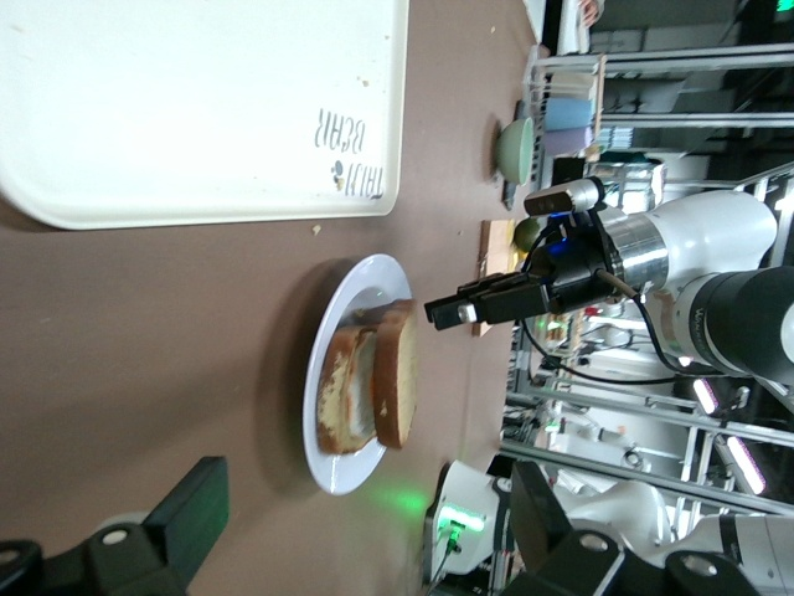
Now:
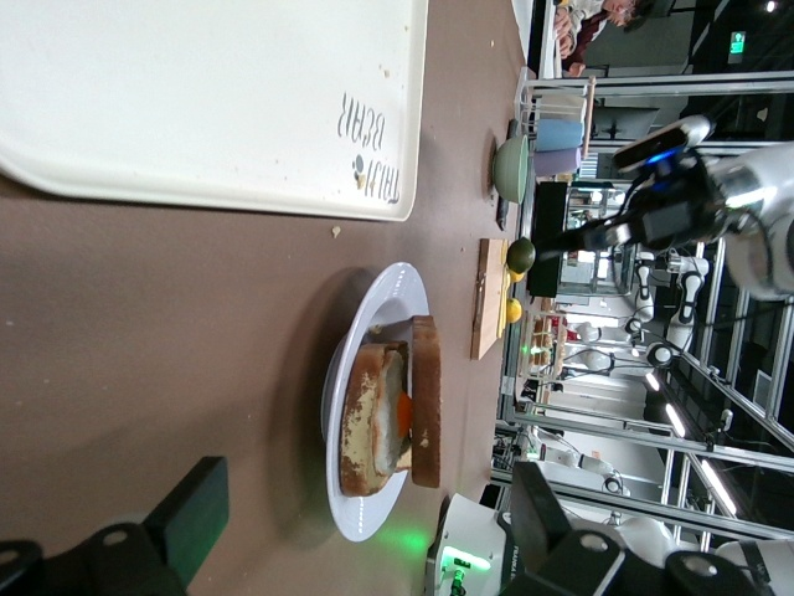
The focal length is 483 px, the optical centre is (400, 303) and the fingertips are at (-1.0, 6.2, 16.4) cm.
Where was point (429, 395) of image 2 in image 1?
[387, 372]
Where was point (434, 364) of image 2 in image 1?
[393, 345]
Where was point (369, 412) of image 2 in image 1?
[340, 385]
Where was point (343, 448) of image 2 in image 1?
[319, 415]
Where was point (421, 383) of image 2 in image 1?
[380, 361]
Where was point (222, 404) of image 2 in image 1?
[211, 379]
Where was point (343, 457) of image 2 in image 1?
[319, 422]
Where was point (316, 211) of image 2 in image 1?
[295, 216]
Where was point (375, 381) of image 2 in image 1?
[347, 359]
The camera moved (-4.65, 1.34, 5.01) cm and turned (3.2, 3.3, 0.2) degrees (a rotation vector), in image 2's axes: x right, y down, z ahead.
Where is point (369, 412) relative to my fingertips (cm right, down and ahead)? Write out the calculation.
Match in image 1: (340, 385)
Lens distortion: small
Corrected for the turn = (340, 385) rotated by (-3.2, -3.3, -0.2) degrees = (311, 414)
Disparity in x = 311 − 369 = -58 px
Pixels from centre = 311 − 400 = -89 px
Depth = (focal length × move right − pixels from centre × move ahead) ÷ disparity = (483 × (-4.65) − (-89) × 5.01) ÷ (-58) = (-2245.95 − (-445.89)) ÷ (-58) = -1800.06 ÷ (-58) = 31.0 cm
Right of the camera = (x − centre x) × depth ÷ focal length = (369 − 400) × 31.0 ÷ 483 = -2.0 cm
Down from the camera = (y − centre y) × depth ÷ focal length = (412 − 303) × 31.0 ÷ 483 = 7.0 cm
From the fingertips = (right, down, depth) − fingertips = (-2.0, 7.0, 31.0) − (-1.0, 6.2, 16.4) = (-1.0, 0.8, 14.6) cm
Between the fingers? no
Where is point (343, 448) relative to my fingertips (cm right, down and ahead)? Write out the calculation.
Match in image 1: (319, 415)
Lens distortion: small
Corrected for the turn = (319, 415) rotated by (-3.2, -3.3, -0.2) degrees = (289, 446)
Disparity in x = 289 − 343 = -54 px
Pixels from centre = 289 − 400 = -111 px
Depth = (focal length × move right − pixels from centre × move ahead) ÷ disparity = (483 × (-4.65) − (-111) × 5.01) ÷ (-54) = (-2245.95 − (-556.11)) ÷ (-54) = -1689.84 ÷ (-54) = 31.3 cm
Right of the camera = (x − centre x) × depth ÷ focal length = (343 − 400) × 31.3 ÷ 483 = -3.7 cm
Down from the camera = (y − centre y) × depth ÷ focal length = (448 − 303) × 31.3 ÷ 483 = 9.4 cm
From the fingertips = (right, down, depth) − fingertips = (-3.7, 9.4, 31.3) − (-1.0, 6.2, 16.4) = (-2.7, 3.2, 14.9) cm
Between the fingers? no
